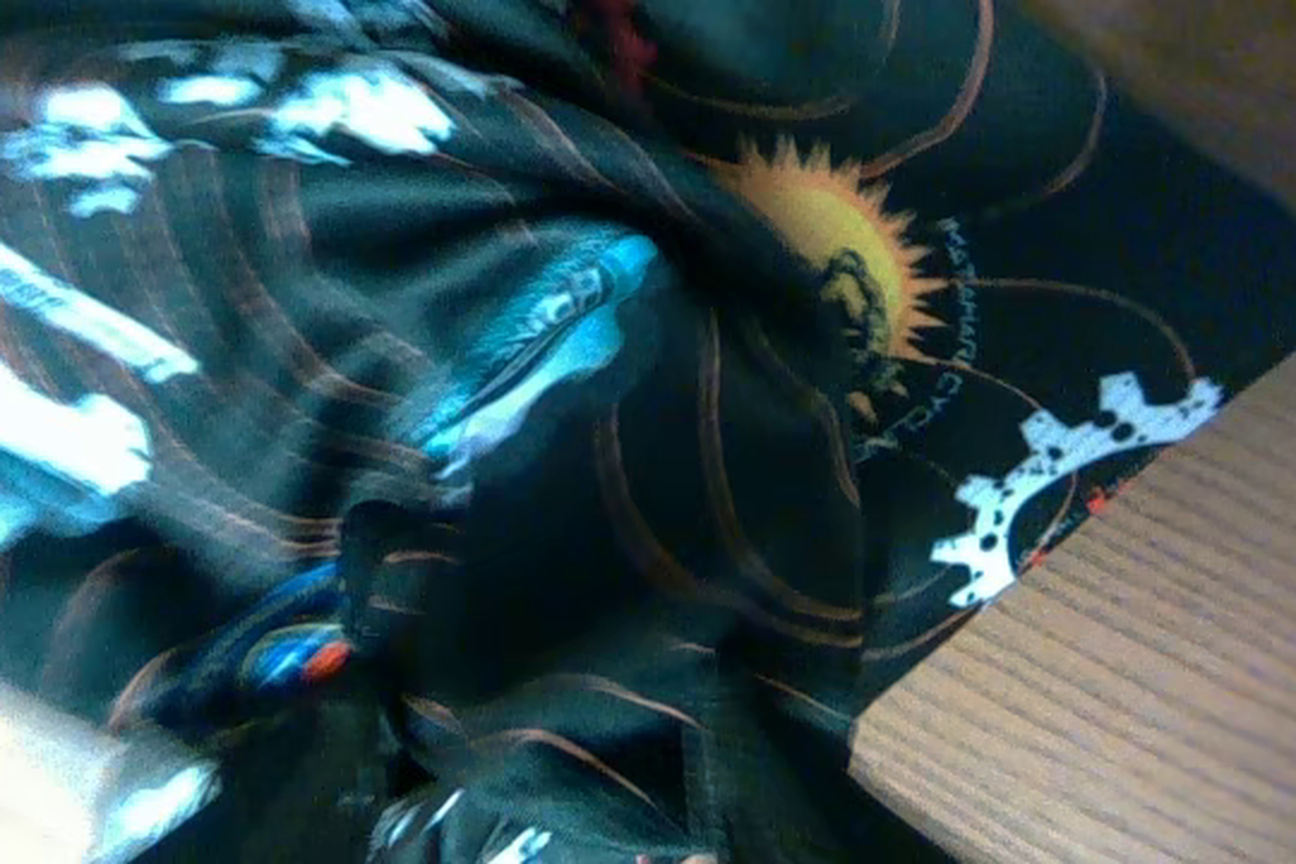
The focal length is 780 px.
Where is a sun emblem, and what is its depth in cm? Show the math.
Position in the image: (812, 195)
Opposite edges: (782, 141), (910, 358)
Apparent size = sqrt((910 - 782)**2 + (358 - 141)**2) = 252 px
Real size ~ 3.3 cm
Distance from the camera = focal length * real size / apparent size = 780 * 3.3 / 252 = 10.2 cm
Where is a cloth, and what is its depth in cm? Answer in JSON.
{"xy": [428, 334], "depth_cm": 10.7}
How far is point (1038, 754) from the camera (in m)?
0.139
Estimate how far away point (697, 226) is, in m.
0.100
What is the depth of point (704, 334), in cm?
10.0
